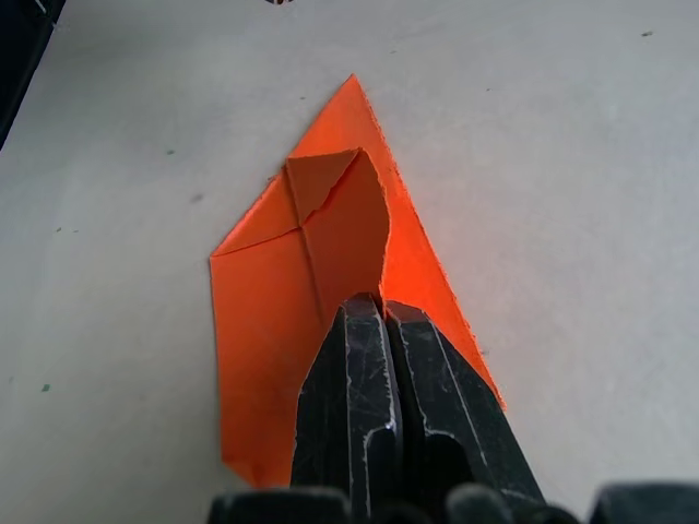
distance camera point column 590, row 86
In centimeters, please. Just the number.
15.6
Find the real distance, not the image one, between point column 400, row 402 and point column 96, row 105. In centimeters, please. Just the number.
23.3
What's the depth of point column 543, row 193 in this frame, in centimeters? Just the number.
13.6
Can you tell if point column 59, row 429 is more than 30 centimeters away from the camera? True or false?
false
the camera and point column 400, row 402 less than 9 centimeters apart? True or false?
true
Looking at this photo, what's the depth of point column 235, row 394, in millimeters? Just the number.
121
